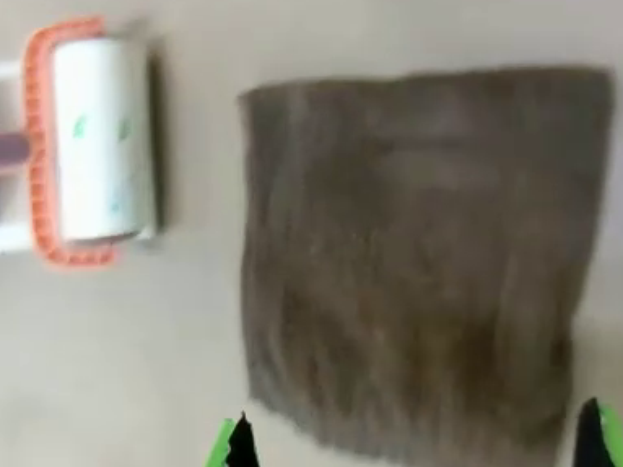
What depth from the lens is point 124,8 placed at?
0.336 m

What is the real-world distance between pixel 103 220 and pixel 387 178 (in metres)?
0.148

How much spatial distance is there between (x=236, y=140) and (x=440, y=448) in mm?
173

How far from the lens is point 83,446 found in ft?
1.425

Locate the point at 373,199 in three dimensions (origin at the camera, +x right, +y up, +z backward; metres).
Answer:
(0.025, 0.014, -0.236)

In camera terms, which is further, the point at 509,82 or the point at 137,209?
the point at 137,209

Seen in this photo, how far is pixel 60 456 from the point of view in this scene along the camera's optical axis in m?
0.466

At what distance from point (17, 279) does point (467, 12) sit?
42.1 cm

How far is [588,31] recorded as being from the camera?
0.609ft

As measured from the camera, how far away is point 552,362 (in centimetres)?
19.3

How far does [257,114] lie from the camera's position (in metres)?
0.265

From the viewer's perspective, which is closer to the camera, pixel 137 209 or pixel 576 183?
pixel 576 183

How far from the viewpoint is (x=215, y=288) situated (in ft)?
1.022

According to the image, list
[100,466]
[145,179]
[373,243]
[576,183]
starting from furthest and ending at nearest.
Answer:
[100,466] > [145,179] > [373,243] > [576,183]

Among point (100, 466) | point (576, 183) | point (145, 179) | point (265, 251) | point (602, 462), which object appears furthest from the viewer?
point (100, 466)

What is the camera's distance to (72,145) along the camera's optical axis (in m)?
0.289

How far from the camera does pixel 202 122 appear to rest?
305 millimetres

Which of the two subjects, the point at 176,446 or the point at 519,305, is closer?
the point at 519,305

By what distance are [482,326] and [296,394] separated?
9.8 cm

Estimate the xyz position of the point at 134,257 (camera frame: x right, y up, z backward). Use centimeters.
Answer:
(-10.9, -1.5, -35.4)

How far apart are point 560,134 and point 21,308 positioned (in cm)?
44.7

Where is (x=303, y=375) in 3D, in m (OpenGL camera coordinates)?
(-0.003, -0.063, -0.261)

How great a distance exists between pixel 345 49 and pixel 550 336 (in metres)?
0.144
